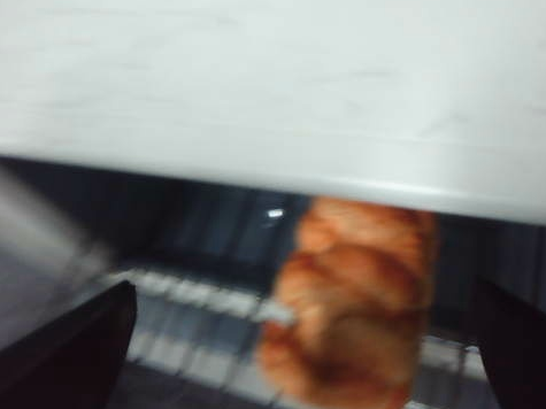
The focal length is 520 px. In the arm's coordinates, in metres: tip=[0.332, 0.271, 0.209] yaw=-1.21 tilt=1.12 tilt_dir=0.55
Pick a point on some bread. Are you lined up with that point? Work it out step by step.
Bread: at (352, 301)
Going straight down, the gripper lands at: (374, 381)
Error right in the image ≈ -0.002 m
Error up in the image ≈ 0.023 m
Image right, in the arm's axes = (cos(yaw), sin(yaw)) = (cos(-1.21), sin(-1.21)) = (0.353, -0.936)
Image up, in the arm's axes = (-sin(yaw), cos(yaw)) = (0.936, 0.353)
Move = error right × image right + error up × image up = -0.002 × (0.353, -0.936) + 0.023 × (0.936, 0.353) = (0.021, 0.010) m
Target = tip + move = (0.332, 0.271) + (0.021, 0.010) = (0.353, 0.281) m
Distance to move = √(0.021² + 0.010²) = 0.023 m
Lined up (within 0.02 m)? 0.023 ≥ 0.02, so no
